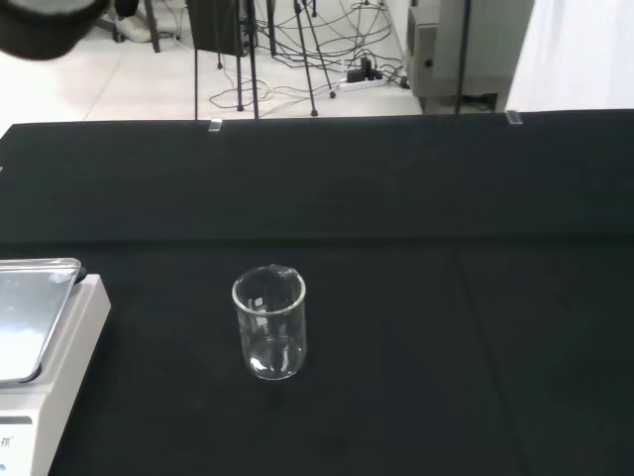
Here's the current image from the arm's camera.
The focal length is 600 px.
the spot at column 340, row 394 observed depth ... 0.584 metres
nearer to lens (the spot at column 547, row 176 / the spot at column 353, row 81) ... The spot at column 547, row 176
estimated depth of the spot at column 359, row 442 ... 0.545 metres
depth reading for the spot at column 369, row 426 ... 0.557 metres
nearest to cam (the spot at column 548, row 65|the spot at column 94, row 60) ... The spot at column 548, row 65
